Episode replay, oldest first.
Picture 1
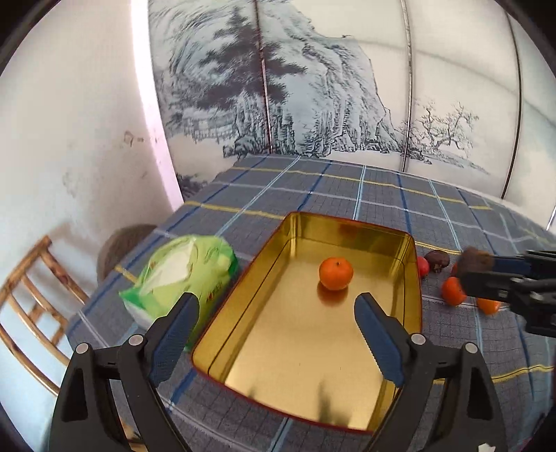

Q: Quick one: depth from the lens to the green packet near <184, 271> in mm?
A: 207 mm
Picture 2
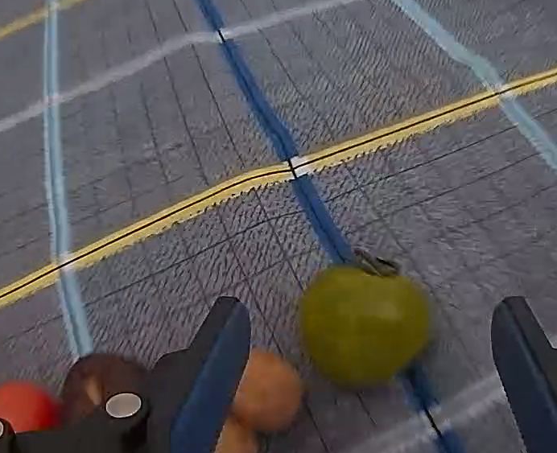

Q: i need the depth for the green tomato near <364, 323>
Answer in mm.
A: 134 mm
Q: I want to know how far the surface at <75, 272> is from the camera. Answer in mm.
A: 187 mm
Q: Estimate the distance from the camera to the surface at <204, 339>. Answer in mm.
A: 100 mm
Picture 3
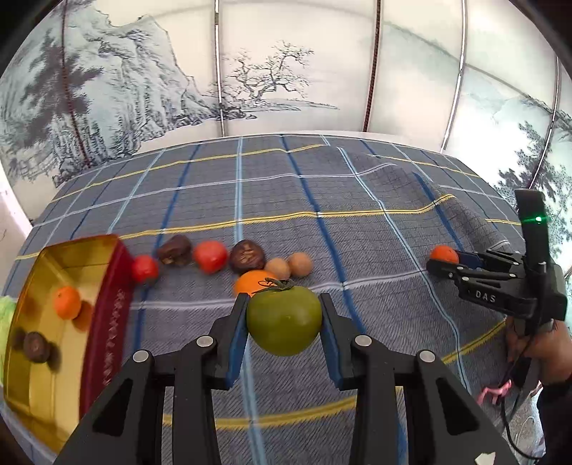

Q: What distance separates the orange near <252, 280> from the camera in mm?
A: 176 mm
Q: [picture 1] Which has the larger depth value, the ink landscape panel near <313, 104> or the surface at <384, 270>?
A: the ink landscape panel near <313, 104>
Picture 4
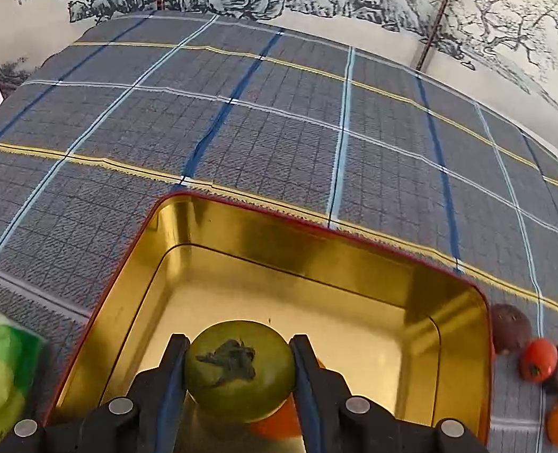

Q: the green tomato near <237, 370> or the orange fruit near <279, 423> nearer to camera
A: the green tomato
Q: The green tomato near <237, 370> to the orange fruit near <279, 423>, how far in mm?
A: 57 mm
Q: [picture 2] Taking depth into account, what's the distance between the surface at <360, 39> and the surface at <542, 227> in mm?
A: 134 mm
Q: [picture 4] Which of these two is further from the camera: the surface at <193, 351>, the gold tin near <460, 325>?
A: the gold tin near <460, 325>
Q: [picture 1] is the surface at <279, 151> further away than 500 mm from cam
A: yes
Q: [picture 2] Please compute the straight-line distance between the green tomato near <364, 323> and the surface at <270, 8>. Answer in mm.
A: 201 mm
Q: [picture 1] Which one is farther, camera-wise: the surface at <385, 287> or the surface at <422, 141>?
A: the surface at <422, 141>
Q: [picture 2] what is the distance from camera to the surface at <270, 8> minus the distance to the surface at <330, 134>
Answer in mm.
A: 58 mm
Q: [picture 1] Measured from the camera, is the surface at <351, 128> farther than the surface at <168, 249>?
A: yes
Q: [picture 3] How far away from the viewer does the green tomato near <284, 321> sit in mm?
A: 90 mm
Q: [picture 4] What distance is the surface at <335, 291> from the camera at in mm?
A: 184 mm
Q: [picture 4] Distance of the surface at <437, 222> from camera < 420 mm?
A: yes
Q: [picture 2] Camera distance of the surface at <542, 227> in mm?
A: 169 mm
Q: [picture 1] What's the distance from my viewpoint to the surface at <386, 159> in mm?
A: 647 mm
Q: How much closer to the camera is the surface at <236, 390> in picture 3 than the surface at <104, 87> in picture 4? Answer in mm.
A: 137 mm
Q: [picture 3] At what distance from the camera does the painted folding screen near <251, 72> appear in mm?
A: 494 mm
